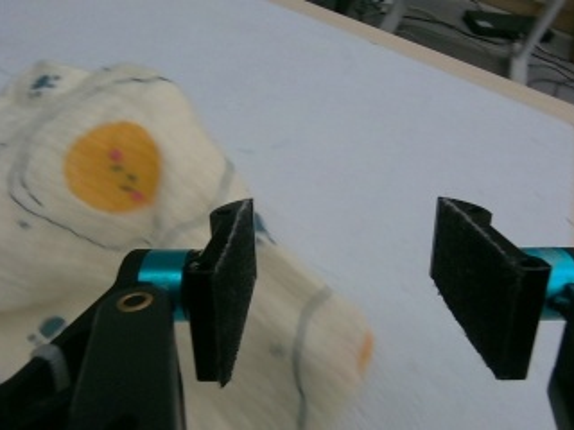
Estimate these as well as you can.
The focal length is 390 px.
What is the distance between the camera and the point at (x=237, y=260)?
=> Close to 3.5 inches.
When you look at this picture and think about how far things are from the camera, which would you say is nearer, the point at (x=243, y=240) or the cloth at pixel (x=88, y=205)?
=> It looks like the point at (x=243, y=240) is nearer.
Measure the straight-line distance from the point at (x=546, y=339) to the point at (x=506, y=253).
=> Roughly 6.7 inches.
